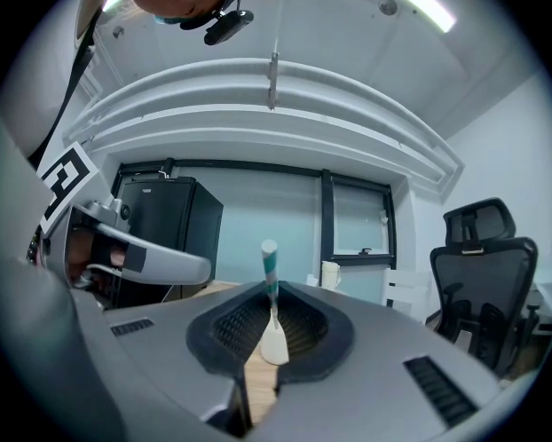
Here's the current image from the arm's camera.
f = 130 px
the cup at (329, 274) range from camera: 68 centimetres
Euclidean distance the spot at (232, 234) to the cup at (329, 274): 87 centimetres
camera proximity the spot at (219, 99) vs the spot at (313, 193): the spot at (219, 99)
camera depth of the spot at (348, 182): 128 centimetres
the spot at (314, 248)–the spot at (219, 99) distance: 148 centimetres
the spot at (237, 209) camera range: 122 centimetres
